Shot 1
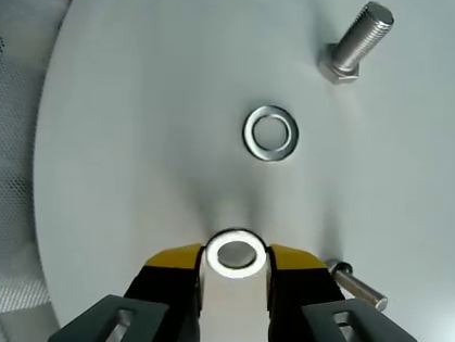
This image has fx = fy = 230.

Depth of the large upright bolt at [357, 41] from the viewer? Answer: 10.4 cm
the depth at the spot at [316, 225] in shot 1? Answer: 13.7 cm
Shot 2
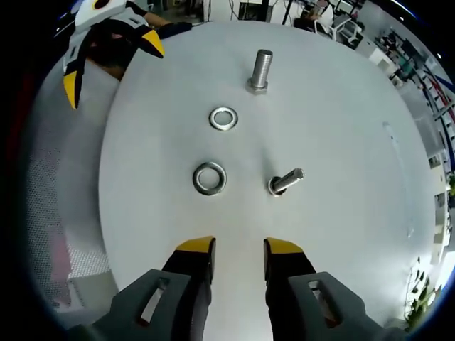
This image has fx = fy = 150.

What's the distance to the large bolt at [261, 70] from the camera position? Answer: 15.5 cm
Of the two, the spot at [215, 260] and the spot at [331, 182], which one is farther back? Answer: the spot at [331, 182]
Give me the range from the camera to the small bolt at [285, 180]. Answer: 12.2 cm
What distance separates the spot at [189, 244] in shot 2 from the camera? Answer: 8.8 cm
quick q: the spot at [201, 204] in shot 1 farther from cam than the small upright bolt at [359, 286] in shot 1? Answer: yes
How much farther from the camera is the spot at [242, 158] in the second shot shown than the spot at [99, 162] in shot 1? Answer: 2.4 cm
